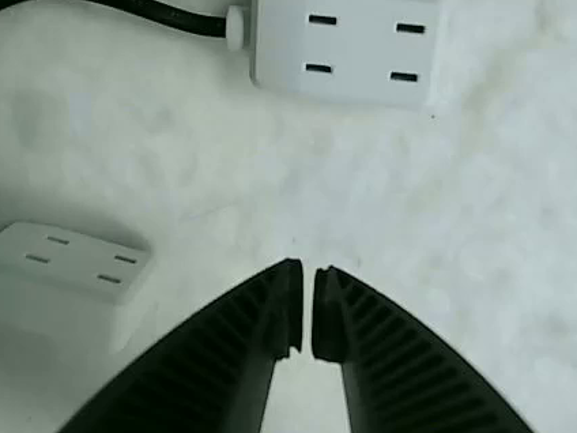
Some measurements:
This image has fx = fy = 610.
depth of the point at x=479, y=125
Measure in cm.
17.8 cm

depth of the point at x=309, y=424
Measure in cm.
23.0 cm

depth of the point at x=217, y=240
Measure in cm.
20.2 cm

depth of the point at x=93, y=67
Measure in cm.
18.2 cm

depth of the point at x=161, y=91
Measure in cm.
18.3 cm

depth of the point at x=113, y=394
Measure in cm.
9.6 cm

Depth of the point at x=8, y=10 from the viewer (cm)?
17.8 cm

